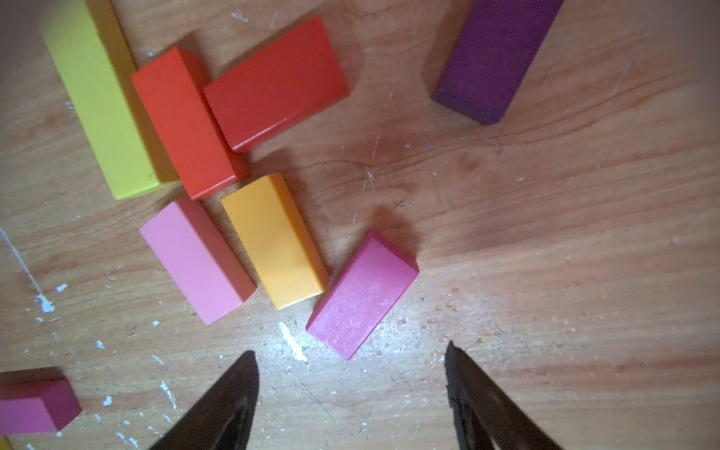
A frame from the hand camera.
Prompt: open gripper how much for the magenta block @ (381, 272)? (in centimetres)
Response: 2.9 centimetres.

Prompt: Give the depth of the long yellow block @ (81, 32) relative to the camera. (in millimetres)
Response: 118 millimetres.

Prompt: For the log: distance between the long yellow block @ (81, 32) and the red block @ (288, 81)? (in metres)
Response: 0.103 metres.

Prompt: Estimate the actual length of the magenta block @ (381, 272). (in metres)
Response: 0.061 metres.

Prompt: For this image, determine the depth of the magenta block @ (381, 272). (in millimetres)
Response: 122 millimetres.

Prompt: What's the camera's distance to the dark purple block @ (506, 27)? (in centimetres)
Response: 9.6 centimetres.

